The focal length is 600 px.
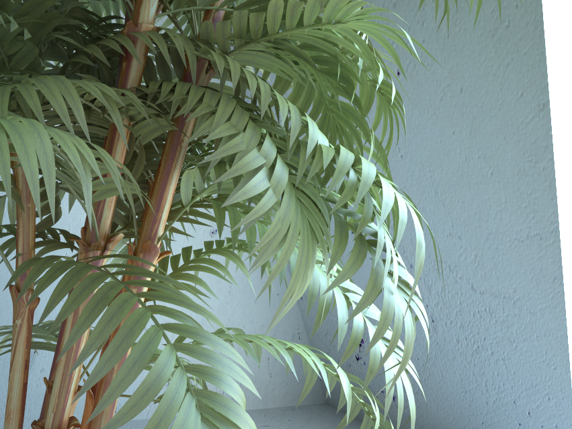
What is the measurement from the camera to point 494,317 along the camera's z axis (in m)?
1.82

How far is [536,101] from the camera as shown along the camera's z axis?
141 centimetres

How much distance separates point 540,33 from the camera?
1.33 meters

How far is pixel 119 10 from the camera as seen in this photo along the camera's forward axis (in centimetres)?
97

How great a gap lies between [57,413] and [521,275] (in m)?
1.36

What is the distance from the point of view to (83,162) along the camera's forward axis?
1.53 ft

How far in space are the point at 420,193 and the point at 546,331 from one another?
1.72 feet

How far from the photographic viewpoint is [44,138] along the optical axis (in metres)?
0.42

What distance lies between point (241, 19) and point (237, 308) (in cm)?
175

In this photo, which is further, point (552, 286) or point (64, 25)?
point (552, 286)

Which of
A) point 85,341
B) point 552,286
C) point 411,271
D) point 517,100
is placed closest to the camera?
point 85,341

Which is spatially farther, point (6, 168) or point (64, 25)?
point (64, 25)

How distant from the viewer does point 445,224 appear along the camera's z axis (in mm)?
1780

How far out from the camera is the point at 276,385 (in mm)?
2521

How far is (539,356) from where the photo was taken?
1768mm

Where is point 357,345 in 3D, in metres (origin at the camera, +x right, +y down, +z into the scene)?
(0.07, 0.14, 0.62)

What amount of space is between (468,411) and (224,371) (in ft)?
5.89

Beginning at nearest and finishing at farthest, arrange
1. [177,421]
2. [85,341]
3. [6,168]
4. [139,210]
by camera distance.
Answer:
[6,168] → [177,421] → [85,341] → [139,210]

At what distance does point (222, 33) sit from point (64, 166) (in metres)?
0.24

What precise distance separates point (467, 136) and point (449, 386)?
972mm

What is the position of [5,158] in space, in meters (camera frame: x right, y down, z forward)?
(-0.18, -0.04, 0.38)

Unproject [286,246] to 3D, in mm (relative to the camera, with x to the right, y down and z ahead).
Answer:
(1, 27, 513)

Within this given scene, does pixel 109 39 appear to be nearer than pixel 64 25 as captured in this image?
Yes
